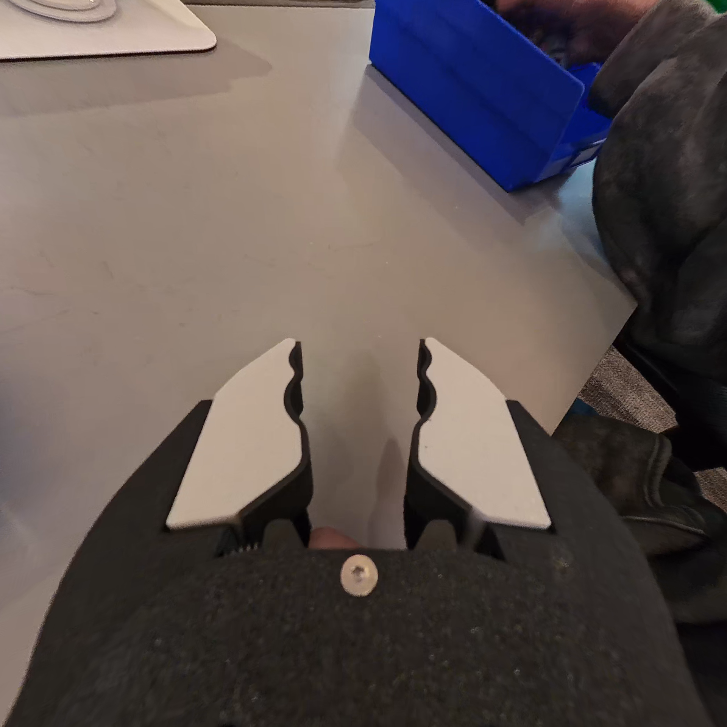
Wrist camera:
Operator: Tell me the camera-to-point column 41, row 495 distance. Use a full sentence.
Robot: The estimated depth of point column 41, row 495 from the camera is 13.4 cm.
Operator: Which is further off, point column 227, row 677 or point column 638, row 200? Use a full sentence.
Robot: Comparing how far point column 227, row 677 and point column 638, row 200 are from the camera, the farther is point column 638, row 200.
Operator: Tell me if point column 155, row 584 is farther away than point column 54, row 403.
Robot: No.
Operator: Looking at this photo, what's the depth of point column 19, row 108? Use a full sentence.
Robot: Point column 19, row 108 has a depth from the camera of 22.2 cm.
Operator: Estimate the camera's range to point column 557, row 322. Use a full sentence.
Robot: From the viewpoint of this photo, point column 557, row 322 is 27.1 cm away.
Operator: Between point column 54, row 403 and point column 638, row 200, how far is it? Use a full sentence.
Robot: The straight-line distance between point column 638, row 200 and point column 54, row 403 is 46.8 cm.
